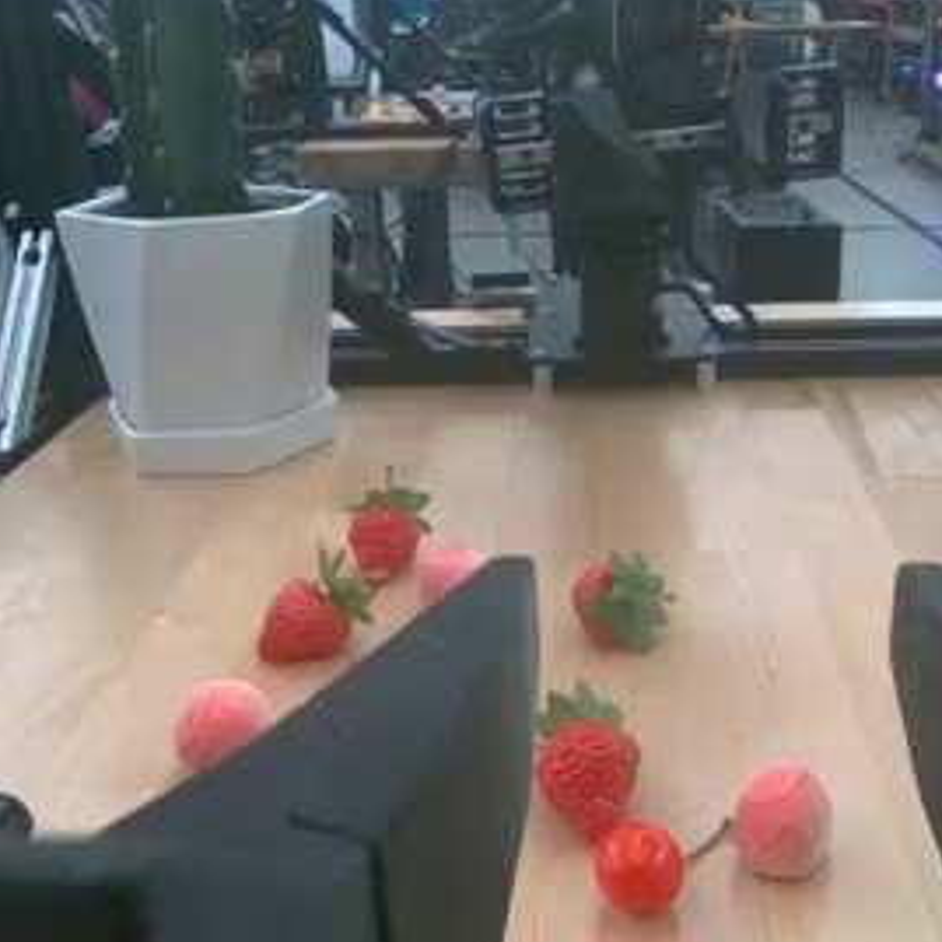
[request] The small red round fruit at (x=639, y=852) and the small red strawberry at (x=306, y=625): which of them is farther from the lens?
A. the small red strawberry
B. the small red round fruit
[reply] A
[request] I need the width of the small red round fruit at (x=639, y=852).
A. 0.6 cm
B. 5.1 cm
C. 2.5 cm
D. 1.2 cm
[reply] C
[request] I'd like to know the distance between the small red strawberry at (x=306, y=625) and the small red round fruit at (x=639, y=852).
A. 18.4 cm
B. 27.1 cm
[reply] A
